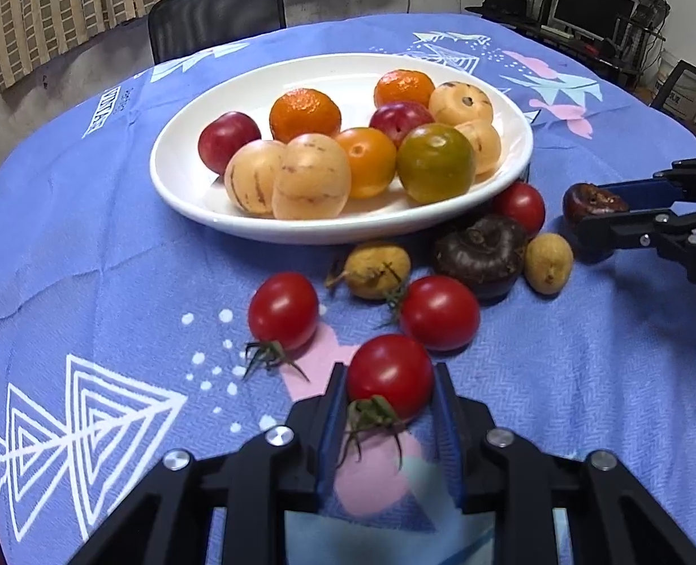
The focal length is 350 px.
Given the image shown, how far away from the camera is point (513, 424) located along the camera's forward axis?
112 mm

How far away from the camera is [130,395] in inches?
5.05

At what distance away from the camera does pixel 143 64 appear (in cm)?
90.2

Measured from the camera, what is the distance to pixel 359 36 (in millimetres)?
428

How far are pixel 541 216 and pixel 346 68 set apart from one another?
0.235 m

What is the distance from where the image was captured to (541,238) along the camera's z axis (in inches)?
5.67

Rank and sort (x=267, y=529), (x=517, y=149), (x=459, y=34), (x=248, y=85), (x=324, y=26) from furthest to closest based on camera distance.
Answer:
(x=324, y=26) > (x=459, y=34) > (x=248, y=85) > (x=517, y=149) > (x=267, y=529)

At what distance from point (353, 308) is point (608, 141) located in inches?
11.80

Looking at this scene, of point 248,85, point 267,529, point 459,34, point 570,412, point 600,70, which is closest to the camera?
point 267,529

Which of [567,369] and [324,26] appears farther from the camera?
[324,26]

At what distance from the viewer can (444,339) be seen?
0.125 meters

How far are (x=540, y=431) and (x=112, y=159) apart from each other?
0.369 meters

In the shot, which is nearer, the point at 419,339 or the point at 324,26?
the point at 419,339

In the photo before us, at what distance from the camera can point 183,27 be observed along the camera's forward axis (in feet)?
2.456

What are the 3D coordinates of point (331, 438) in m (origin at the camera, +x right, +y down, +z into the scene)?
(-0.005, 0.040, 0.082)

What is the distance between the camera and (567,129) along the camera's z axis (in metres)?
0.253

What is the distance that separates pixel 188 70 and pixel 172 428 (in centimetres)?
46.8

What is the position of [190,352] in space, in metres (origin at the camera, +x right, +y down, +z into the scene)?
(-0.071, 0.031, 0.141)

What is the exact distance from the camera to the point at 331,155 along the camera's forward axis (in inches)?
5.27

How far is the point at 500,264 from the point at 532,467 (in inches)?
3.81

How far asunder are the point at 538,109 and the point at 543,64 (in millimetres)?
190

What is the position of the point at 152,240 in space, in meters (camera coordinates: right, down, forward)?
(-0.118, -0.025, 0.185)

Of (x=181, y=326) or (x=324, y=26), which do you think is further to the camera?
(x=324, y=26)
